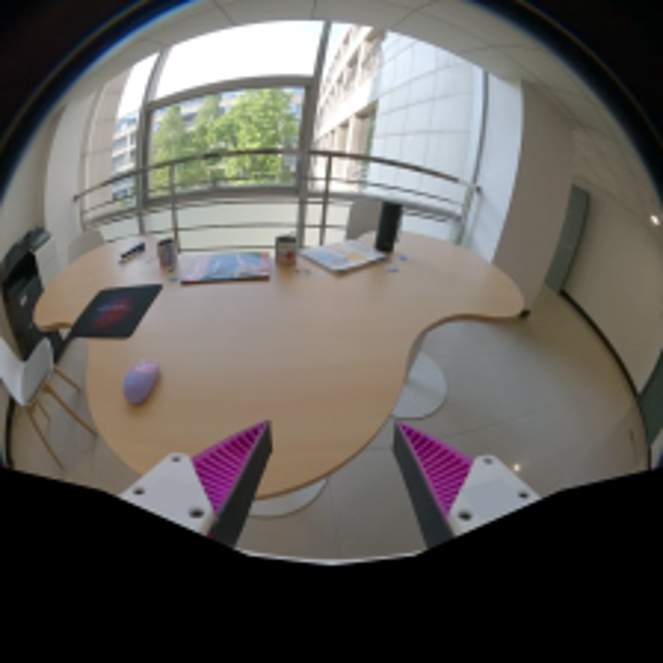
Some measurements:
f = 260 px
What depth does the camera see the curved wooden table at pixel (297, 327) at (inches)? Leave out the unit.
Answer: 22.4
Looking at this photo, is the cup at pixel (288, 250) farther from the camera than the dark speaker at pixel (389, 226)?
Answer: No
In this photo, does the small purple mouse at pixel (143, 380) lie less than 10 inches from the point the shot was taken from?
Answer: No
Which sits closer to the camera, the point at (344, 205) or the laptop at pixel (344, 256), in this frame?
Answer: laptop at pixel (344, 256)
